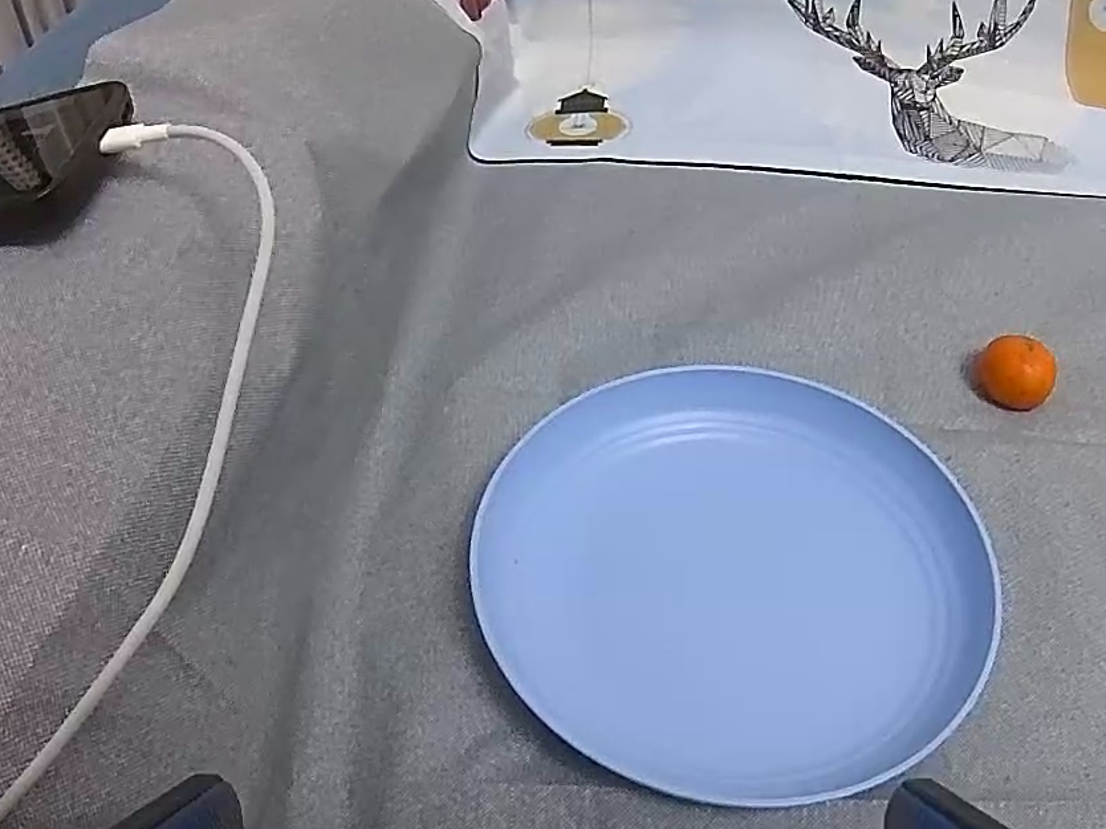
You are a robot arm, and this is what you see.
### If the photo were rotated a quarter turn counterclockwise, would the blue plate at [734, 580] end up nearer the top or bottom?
top

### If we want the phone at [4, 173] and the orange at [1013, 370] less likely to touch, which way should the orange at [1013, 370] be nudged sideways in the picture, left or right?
right

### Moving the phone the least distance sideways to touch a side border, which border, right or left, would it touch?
left

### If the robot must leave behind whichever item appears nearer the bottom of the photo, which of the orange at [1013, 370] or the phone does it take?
the phone

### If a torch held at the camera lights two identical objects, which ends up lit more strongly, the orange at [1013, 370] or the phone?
the phone

